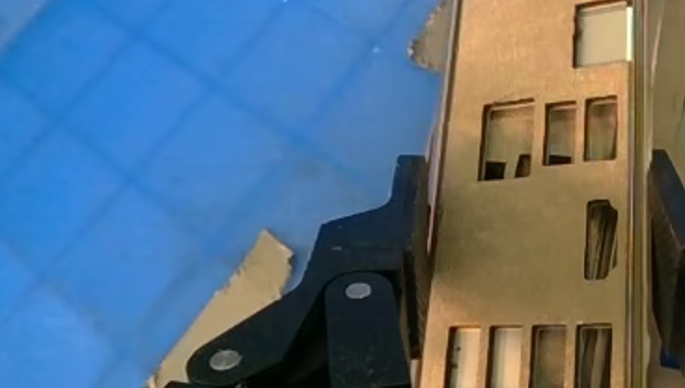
- So how far is the point at (x=92, y=258) from the point at (x=55, y=166) in inches?
- 1.2 inches.
- So how far is the point at (x=114, y=280) from the tray floor near (x=56, y=168) in inches?
- 1.6 inches.
- So how far is the point at (x=92, y=88) from the point at (x=43, y=355) in inches?
- 3.0 inches.
- So how far is the point at (x=282, y=40) from the point at (x=124, y=69) in inches?
- 1.9 inches.
- From this vantage point, how far off is the point at (x=92, y=258) in inches?
- 9.0 inches.
- Estimate depth: the tray floor near (x=56, y=168). Measure in inches.
- 9.5 inches.
- Depth reading at the point at (x=282, y=40) in inches?
- 9.1 inches.
